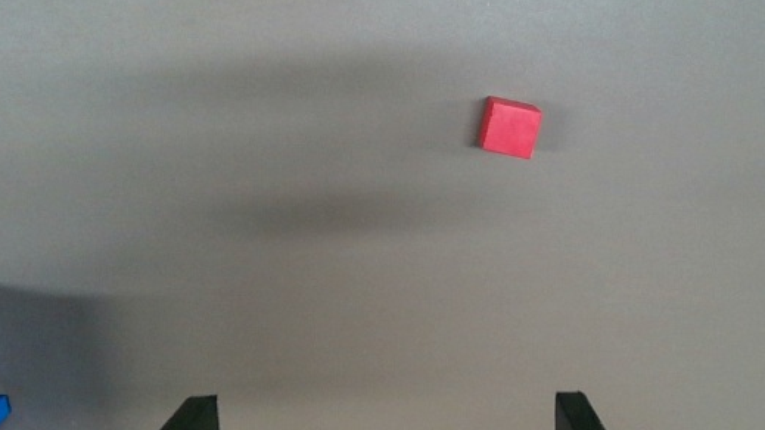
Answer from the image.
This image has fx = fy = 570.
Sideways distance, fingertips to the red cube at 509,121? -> 7.1 centimeters to the right
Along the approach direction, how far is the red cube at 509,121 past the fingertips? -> 24.8 centimeters
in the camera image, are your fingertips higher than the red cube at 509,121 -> no
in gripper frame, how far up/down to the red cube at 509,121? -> 8.4 centimeters up
